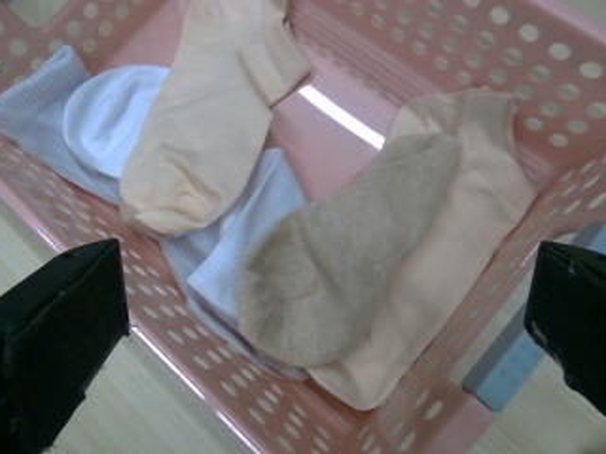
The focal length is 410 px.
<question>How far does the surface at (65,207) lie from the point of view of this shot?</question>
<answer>20.5cm</answer>
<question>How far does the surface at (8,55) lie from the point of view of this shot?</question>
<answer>22.1cm</answer>
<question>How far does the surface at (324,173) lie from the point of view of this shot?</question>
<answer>24.6cm</answer>
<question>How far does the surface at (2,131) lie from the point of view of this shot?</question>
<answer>22.4cm</answer>
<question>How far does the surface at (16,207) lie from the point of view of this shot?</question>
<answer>16.8cm</answer>
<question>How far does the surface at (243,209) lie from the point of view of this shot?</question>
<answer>21.9cm</answer>
